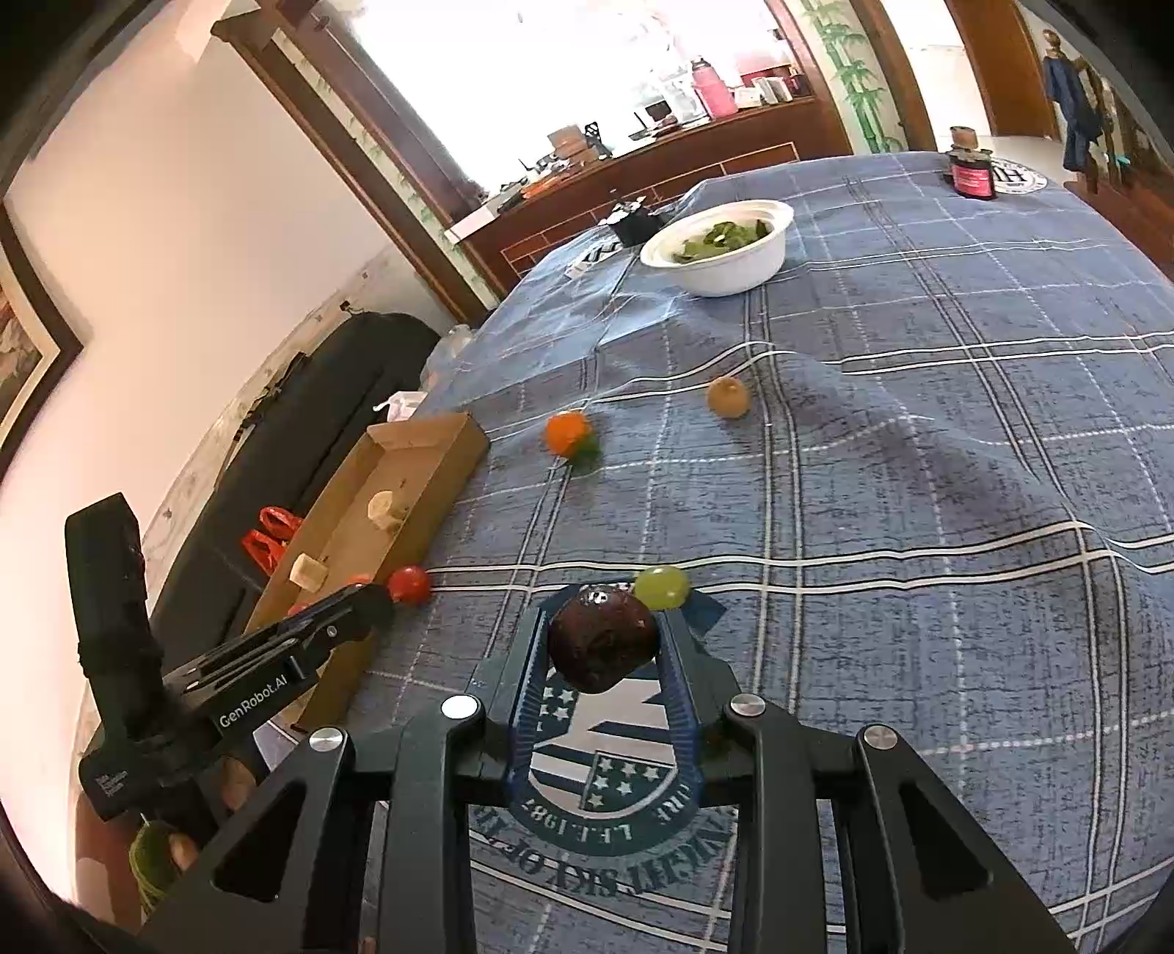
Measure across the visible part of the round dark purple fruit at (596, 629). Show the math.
Real size: about 2.7 cm
Opposite edges: (572, 593), (627, 675)
Size in pixels = sqrt((627 - 572)^2 + (675 - 593)^2) = 99 px
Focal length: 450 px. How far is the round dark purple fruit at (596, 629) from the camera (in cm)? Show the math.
Depth = focal length * real size / size in pixels = 450 * 2.7 / 99 = 12.3 cm
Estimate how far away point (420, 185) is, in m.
1.172
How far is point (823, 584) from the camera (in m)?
0.181
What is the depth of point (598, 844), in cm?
15.3
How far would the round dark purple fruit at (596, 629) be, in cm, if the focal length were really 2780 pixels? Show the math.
Depth = focal length * real size / size in pixels = 2780 * 2.7 / 99 = 75.8 cm
